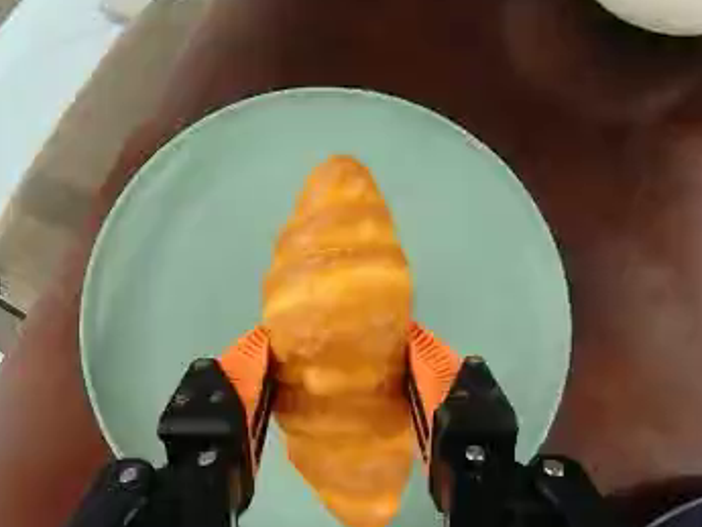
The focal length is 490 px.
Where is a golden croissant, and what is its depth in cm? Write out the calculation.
Pixel: (340, 289)
Opposite edges: (335, 157), (340, 519)
Apparent size = sqrt((340 - 335)^2 + (519 - 157)^2) = 362 px
Actual size: about 13.7 cm
Distance = focal length * actual size / apparent size = 490 * 13.7 / 362 = 18.5 cm
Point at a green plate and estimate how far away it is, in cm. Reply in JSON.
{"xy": [186, 239], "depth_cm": 27.8}
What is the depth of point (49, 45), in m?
1.210
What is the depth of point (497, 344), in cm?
26.4
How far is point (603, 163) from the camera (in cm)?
30.9
